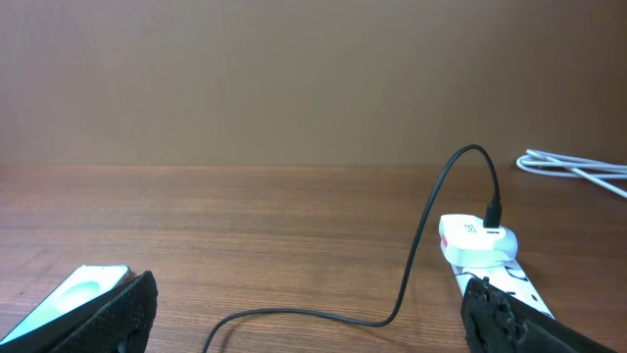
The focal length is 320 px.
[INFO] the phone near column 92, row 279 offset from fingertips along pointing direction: 204 millimetres.
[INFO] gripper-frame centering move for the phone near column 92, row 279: Left: 250 millimetres and down: 186 millimetres.
